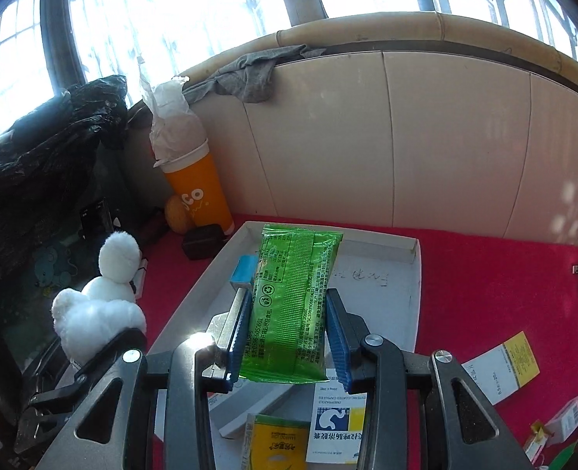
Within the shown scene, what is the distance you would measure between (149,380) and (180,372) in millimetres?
14

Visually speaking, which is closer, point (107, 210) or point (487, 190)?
point (487, 190)

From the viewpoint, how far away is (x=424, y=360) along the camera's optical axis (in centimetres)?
6.6

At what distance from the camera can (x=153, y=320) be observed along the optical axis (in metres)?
0.299

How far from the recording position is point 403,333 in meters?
0.216

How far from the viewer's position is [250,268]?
242mm

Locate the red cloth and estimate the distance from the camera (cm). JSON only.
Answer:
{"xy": [483, 279], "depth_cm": 22.8}

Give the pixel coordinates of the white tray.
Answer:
[413,294]

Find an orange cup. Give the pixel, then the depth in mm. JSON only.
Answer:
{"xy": [201, 196], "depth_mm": 348}

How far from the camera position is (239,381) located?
188mm

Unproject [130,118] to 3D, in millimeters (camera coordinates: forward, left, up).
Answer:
(383, 336, 250)

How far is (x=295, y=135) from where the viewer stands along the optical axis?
1.026ft

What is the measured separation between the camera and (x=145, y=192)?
1.687ft

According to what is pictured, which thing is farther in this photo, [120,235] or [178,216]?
[178,216]

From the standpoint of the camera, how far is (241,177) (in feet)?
1.299

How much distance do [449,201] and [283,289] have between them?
0.291m

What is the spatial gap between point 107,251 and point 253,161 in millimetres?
276

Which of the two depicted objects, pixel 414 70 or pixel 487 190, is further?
pixel 487 190

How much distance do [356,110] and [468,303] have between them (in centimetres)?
26.9

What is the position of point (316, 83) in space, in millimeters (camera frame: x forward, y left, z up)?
(252, -35, 187)

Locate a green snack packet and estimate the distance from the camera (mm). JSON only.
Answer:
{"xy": [292, 299], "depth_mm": 112}
